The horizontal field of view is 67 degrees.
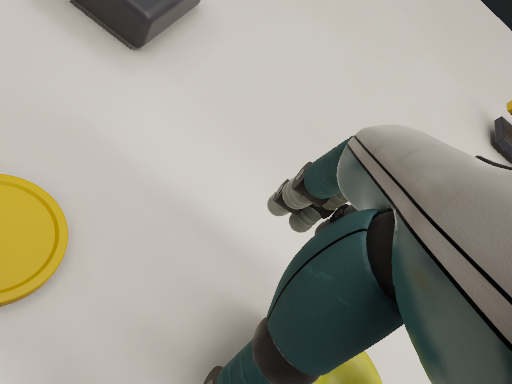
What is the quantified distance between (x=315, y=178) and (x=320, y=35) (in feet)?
1.359

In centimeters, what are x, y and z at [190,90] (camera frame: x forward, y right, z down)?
(34.6, -5.9, -9.1)

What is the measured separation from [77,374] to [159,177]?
0.138m

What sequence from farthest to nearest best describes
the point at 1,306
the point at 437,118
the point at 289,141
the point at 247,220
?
the point at 437,118 → the point at 289,141 → the point at 247,220 → the point at 1,306

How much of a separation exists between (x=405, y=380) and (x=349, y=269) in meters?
0.290

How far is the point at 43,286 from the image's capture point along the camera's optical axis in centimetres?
21.6

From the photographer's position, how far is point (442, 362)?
2.53 inches

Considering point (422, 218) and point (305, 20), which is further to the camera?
point (305, 20)

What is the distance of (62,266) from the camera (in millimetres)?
226

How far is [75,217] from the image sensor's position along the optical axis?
0.243 metres

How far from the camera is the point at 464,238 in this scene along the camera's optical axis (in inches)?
2.56

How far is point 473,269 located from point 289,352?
56 millimetres

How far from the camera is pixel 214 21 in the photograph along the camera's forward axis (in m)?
0.411

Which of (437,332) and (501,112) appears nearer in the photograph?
(437,332)

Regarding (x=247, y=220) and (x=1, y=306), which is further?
(x=247, y=220)

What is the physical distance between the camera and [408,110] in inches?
21.66

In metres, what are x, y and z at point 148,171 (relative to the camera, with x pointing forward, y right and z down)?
(0.285, -0.080, -0.015)

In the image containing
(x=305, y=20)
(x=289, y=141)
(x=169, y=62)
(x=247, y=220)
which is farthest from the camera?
(x=305, y=20)

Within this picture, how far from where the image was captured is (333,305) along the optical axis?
0.089 meters

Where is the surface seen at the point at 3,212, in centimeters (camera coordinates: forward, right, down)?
(21.7, -14.3, 1.2)

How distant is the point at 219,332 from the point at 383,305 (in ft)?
0.631

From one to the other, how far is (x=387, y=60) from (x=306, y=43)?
173 mm

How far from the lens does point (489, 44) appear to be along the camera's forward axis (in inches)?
36.92
